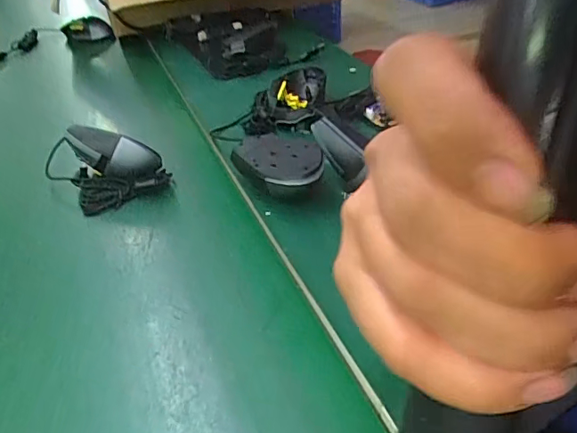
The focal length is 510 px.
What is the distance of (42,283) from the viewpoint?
488 millimetres

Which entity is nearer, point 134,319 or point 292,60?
point 134,319

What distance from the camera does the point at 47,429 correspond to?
0.360m

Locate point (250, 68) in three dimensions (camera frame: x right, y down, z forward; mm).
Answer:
(-71, -277, 951)

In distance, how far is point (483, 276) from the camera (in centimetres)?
12.1

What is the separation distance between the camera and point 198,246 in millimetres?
519

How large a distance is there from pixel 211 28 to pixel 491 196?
4.658 feet

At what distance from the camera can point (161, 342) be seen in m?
0.411

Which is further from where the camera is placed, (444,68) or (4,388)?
(4,388)

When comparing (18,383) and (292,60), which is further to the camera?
(292,60)

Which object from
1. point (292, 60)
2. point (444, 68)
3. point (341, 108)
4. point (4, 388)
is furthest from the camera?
point (292, 60)

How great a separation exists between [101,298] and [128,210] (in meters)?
0.141

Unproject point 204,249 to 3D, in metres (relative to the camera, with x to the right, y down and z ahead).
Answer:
(-0.085, 0.033, 0.515)

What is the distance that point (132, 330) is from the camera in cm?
42.5

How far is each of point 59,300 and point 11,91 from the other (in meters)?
1.033

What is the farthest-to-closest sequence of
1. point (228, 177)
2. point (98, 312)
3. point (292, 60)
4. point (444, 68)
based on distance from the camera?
1. point (292, 60)
2. point (228, 177)
3. point (98, 312)
4. point (444, 68)

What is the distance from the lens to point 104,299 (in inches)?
18.22

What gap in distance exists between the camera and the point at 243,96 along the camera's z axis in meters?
0.823

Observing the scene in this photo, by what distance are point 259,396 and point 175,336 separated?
0.094 m

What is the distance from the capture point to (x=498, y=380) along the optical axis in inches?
5.14

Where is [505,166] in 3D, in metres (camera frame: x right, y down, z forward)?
(0.047, -0.011, 0.110)

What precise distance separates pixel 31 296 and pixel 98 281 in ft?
0.197

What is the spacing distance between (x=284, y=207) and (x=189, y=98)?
45.8 centimetres
